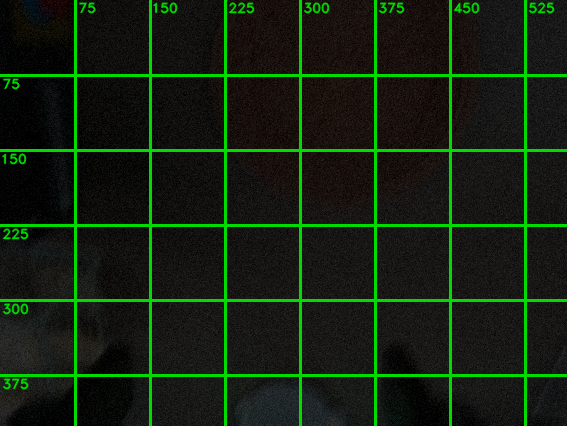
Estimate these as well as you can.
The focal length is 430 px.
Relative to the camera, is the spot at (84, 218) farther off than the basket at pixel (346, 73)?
yes
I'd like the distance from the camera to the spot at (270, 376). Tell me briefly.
Roughly 73.5 cm from the viewpoint.
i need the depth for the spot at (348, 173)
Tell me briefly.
I'd estimate 54.8 cm.
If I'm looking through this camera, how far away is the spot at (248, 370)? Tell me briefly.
73.5 cm or so.
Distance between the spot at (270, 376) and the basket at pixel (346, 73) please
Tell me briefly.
approx 51.2 cm
